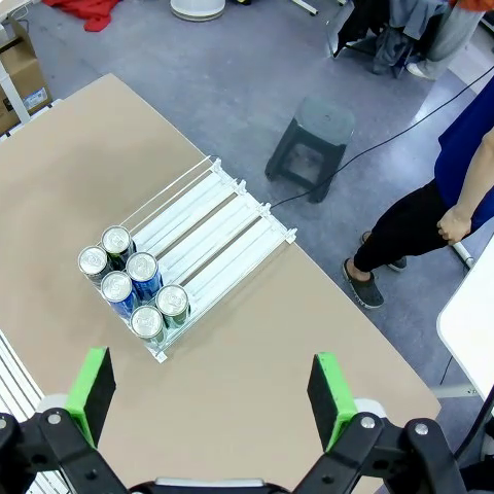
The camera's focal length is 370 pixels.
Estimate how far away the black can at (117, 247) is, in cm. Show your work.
Actual size: about 4.8 cm
Endpoints: (107, 253), (132, 239)
Apparent size = sqrt((132 - 107)^2 + (253 - 239)^2) = 29 px
Depth = focal length * actual size / apparent size = 370 * 4.8 / 29 = 61.2 cm
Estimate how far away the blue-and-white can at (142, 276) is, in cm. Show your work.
Actual size: about 4.7 cm
Endpoints: (132, 281), (159, 269)
Apparent size = sqrt((159 - 132)^2 + (281 - 269)^2) = 30 px
Depth = focal length * actual size / apparent size = 370 * 4.7 / 30 = 58.0 cm
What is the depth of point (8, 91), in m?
1.574
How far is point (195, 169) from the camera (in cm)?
82.7
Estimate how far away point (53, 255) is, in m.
0.746
